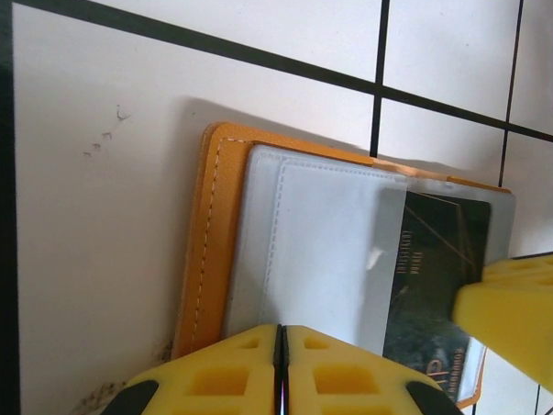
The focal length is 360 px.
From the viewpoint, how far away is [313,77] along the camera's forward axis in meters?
0.102

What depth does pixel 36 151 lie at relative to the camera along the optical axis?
0.217ft

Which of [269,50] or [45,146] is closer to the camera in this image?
[45,146]

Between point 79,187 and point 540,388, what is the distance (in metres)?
0.320

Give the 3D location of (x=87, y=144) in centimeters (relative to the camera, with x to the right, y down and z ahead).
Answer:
(-3.7, -1.2, 7.1)

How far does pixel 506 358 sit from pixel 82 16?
0.153 meters

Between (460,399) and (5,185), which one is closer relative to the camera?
(5,185)

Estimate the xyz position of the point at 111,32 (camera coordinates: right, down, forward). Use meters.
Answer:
(-0.033, -0.034, 0.071)

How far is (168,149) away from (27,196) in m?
0.028

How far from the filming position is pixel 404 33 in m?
0.124

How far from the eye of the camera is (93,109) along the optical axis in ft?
0.232

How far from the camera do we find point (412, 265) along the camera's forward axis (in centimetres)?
12.2

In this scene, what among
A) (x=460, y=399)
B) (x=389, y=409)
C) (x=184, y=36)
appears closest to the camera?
(x=389, y=409)

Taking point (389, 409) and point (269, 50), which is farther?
point (269, 50)

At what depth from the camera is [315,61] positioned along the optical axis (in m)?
0.102

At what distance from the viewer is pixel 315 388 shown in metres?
0.061

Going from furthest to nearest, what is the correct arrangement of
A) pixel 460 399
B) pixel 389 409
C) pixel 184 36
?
1. pixel 460 399
2. pixel 184 36
3. pixel 389 409

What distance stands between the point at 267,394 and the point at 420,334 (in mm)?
89

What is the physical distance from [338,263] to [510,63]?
14.4 cm

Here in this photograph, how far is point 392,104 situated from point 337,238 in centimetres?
5.4

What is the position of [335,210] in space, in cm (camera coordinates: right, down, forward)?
(1.6, 0.1, 10.0)

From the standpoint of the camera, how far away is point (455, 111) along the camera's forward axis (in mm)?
148

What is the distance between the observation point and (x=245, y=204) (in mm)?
85
